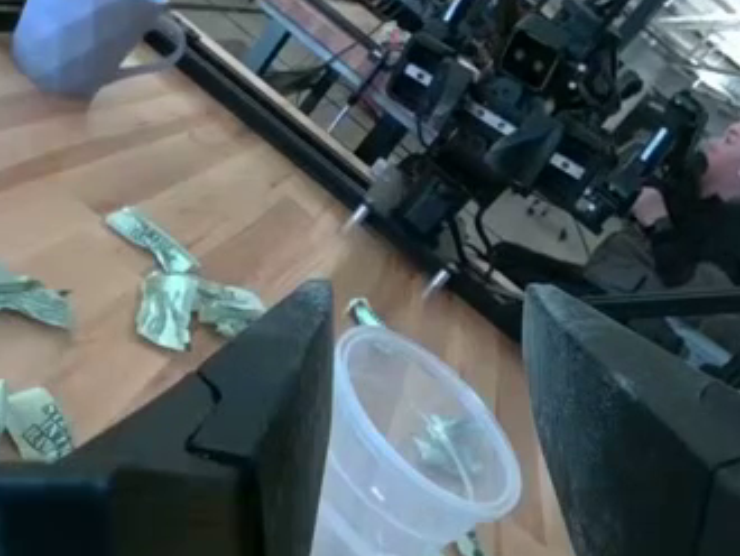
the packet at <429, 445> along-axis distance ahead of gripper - 21.8 cm
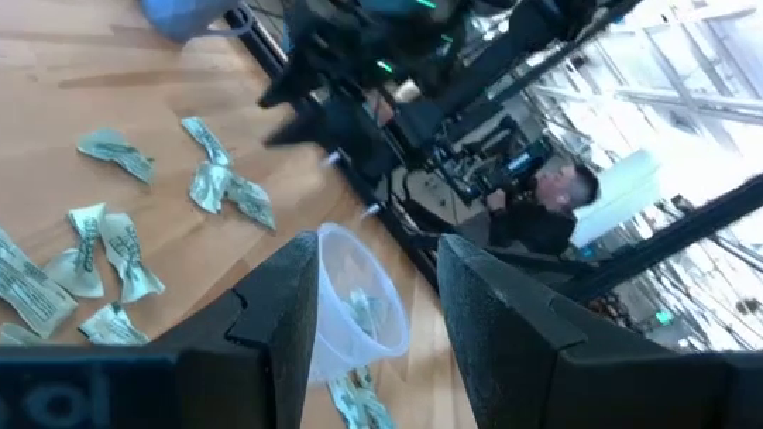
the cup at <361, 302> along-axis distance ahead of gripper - 22.7 cm
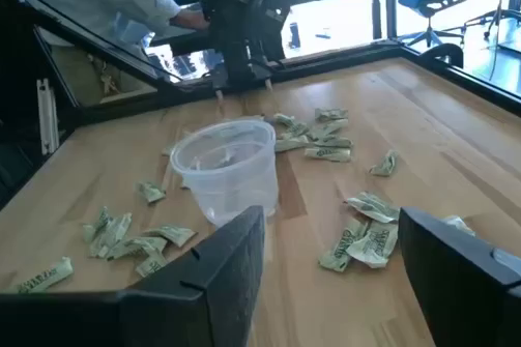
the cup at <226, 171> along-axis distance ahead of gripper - 17.8 cm
